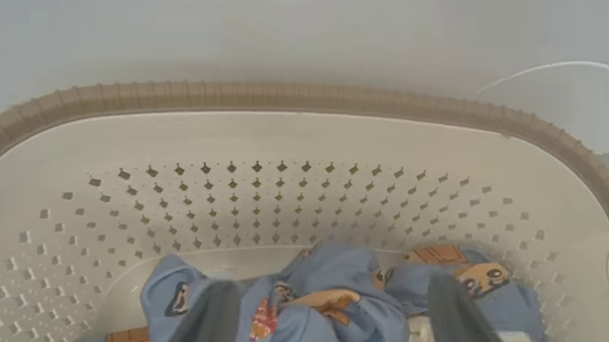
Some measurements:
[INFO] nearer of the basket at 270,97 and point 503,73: the basket at 270,97
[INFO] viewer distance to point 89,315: 27 cm
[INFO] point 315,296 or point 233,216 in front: point 315,296
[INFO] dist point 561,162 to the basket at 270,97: 14 cm
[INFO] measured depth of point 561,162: 22 cm
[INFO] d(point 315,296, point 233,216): 8 cm
